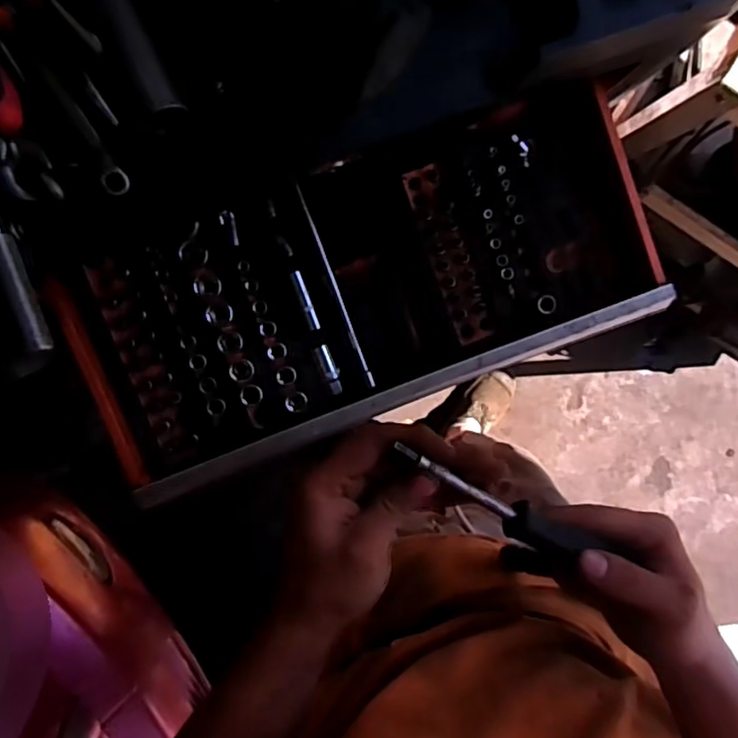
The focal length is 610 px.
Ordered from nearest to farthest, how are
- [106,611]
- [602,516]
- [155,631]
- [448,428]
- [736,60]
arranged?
[602,516]
[736,60]
[106,611]
[155,631]
[448,428]

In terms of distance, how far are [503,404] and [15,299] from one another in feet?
3.471

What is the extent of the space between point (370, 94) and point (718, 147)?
733mm

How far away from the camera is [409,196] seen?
63.0cm

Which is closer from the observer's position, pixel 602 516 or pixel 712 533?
pixel 602 516

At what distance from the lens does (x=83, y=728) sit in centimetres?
64.1

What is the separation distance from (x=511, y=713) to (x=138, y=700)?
20.79 inches

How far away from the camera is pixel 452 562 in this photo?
0.518 m

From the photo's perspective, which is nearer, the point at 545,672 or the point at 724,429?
the point at 545,672

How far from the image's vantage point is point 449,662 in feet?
1.237

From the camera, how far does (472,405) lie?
129.4cm

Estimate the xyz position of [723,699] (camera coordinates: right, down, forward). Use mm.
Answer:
(212, 198, 367)

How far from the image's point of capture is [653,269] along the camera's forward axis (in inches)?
24.57

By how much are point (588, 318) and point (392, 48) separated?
342 mm

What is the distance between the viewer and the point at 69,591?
0.738m

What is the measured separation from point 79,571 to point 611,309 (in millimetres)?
694

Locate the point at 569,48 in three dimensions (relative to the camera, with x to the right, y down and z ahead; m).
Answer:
(0.148, -0.236, 0.450)

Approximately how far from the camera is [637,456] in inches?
53.97

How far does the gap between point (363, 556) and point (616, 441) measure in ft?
3.921

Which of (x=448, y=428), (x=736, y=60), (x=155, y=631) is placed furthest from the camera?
(x=448, y=428)

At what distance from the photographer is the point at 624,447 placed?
1370mm

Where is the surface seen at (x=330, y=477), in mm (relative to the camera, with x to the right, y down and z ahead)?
(-21, 58, 325)
